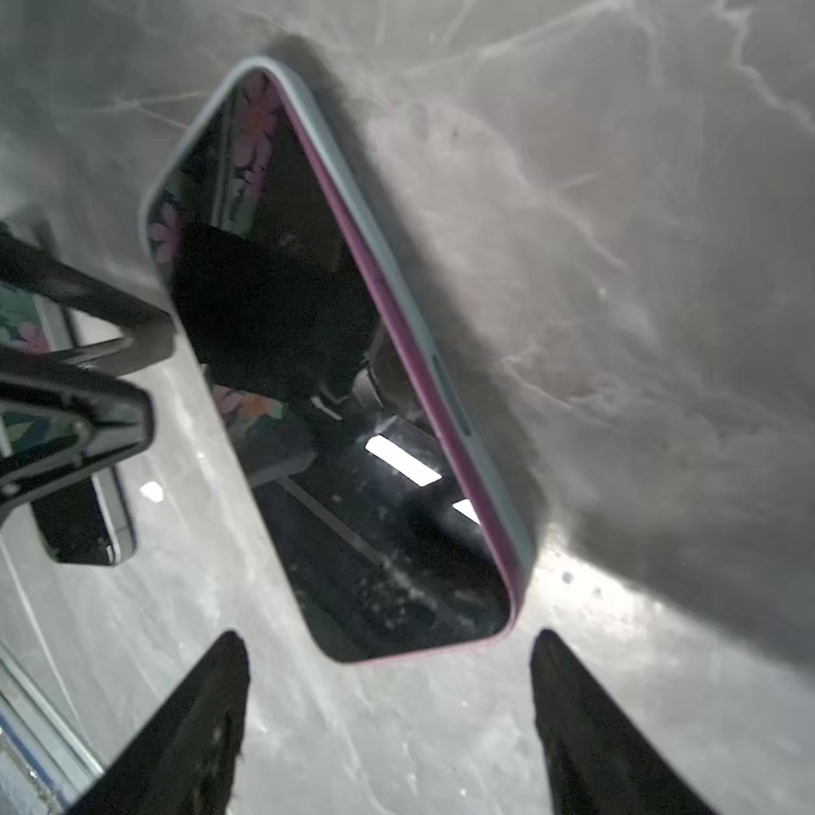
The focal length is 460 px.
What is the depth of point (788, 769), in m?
0.10
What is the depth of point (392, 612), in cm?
13.2
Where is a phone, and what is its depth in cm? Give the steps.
Position in the image: (401, 538)
Edges: (200, 114), (448, 645)
Apparent span = sqrt((448 - 200)^2 + (645 - 114)^2) = 586 px
Physical span ≈ 15.9 cm
Depth = focal length * physical span / apparent span = 460 * 15.9 / 586 = 12.5 cm
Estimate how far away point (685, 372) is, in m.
0.10
